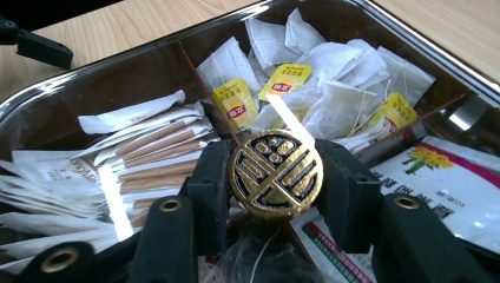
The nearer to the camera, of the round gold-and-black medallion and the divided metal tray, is the round gold-and-black medallion.
